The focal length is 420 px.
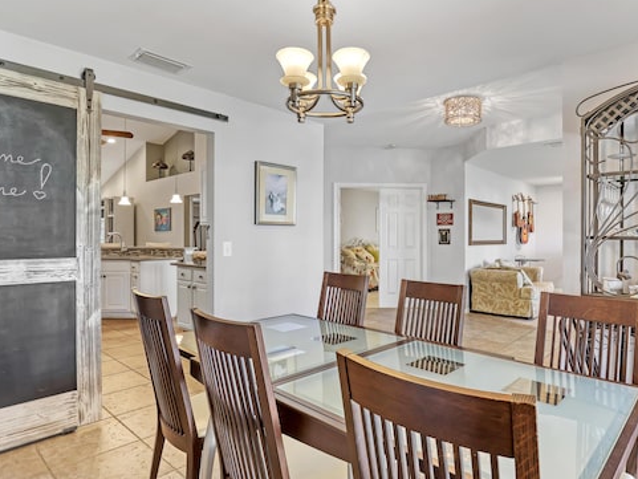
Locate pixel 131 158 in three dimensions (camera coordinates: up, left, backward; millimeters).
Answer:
(1849, 4252, -9718)

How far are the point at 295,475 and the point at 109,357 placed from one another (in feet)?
11.2

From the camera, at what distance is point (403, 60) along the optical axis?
2.80m

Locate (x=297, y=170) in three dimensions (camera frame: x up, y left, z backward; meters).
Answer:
(0.68, 0.20, -4.12)

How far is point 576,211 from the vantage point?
9.13ft

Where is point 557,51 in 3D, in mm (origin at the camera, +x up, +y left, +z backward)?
(1201, -1522, -2621)

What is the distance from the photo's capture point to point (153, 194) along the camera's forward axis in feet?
29.7

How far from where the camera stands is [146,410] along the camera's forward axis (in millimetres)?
3001

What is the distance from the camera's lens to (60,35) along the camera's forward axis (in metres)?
2.52

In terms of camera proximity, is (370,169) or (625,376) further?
(370,169)

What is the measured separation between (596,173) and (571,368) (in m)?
1.37

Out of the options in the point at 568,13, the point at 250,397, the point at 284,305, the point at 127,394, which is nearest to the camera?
the point at 250,397

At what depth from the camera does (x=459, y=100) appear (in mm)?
4136

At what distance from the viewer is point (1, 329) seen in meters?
2.47

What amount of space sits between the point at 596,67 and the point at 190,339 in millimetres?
3029

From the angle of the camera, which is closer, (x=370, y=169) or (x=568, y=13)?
(x=568, y=13)

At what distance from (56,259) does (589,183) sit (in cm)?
339

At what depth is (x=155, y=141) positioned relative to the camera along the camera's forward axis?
899 centimetres

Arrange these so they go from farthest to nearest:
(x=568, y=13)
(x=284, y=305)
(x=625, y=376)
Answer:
(x=284, y=305) → (x=568, y=13) → (x=625, y=376)

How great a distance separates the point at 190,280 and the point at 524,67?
408cm

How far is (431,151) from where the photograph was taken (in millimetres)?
6846

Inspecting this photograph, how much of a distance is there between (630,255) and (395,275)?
14.5 feet

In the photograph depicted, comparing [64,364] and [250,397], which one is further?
[64,364]
